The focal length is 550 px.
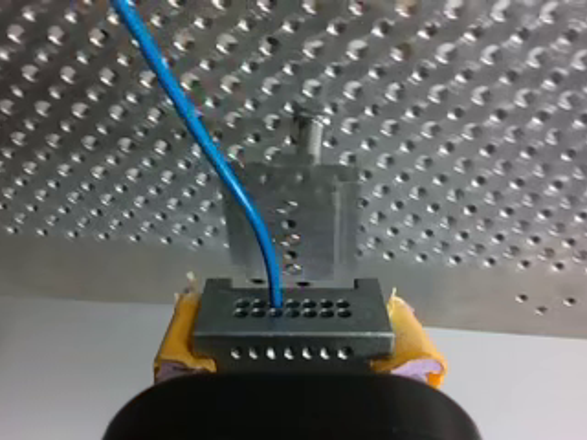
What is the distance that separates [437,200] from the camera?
12.29 inches

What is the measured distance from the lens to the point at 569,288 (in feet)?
1.149

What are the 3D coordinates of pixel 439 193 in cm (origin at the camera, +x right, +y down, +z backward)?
(8.1, -1.5, -30.8)

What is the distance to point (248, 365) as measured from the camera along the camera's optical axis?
12.3cm

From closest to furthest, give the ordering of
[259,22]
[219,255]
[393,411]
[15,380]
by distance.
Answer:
[393,411], [259,22], [219,255], [15,380]

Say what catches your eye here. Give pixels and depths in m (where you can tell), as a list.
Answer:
- table (488, 138): 0.283 m
- metal fixture (325, 220)
- connector (294, 321): 0.124 m
- blue cable (197, 118)

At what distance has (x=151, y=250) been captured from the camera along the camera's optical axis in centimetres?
35.8

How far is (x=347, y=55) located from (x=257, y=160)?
0.244 ft

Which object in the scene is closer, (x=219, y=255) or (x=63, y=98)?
(x=63, y=98)

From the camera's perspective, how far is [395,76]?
264 mm

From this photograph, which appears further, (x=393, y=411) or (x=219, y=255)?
(x=219, y=255)

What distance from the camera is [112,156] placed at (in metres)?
0.313

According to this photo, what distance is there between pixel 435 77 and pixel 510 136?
0.175 ft

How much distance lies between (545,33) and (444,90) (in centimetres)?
4.8

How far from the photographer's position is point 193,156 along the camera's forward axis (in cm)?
30.5

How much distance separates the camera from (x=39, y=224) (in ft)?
1.151

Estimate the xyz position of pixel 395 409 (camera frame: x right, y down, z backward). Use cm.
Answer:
(1.5, 2.9, -8.3)

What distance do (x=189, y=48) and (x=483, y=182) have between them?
0.168m
